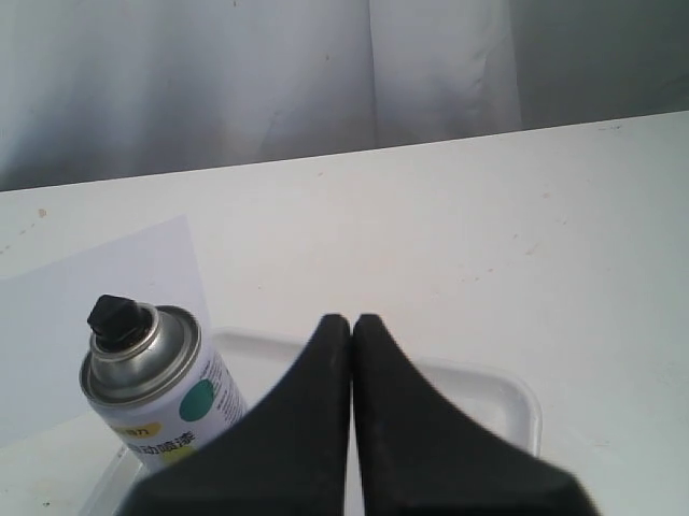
Looking at this photo, would you say the can at <162, 398> is nearer to the camera than pixel <347, 180>? Format: JSON
Answer:
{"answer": true}
Looking at this photo, would you say pixel <557, 118> is nearer to the camera than pixel <269, 447>? Format: JSON
Answer:
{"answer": false}
Looking at this photo, would you say pixel <52, 419> is nearer to the camera than pixel <20, 26>? Format: JSON
Answer:
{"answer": true}
Looking at this photo, would you say pixel <655, 310> is nearer to the camera than pixel <483, 156>? Format: JSON
Answer:
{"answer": true}
What is the distance between the can at <162, 398> and pixel <483, 156>, measured point to point? Report lengths in centimeters. Format: JSON
Answer:
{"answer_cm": 43.3}
Between pixel <20, 26> and pixel <269, 447>, what's the distance? Report lengths in centimeters. Format: JSON
Answer:
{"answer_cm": 76.6}
